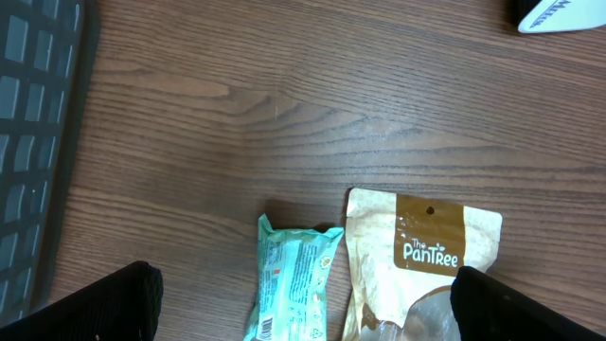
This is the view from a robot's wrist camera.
Measured sideways from the fingers, the position of the teal packet is 0.007 meters to the left.
With respect to the fingers, the PanTree pouch seen at <415, 237> is located on the right.
Projected onto the approach axis, the distance from the fingertips to the PanTree pouch seen at <415, 237> comes to 0.150 meters.
The z-distance from the camera to the teal packet is 0.267 meters.
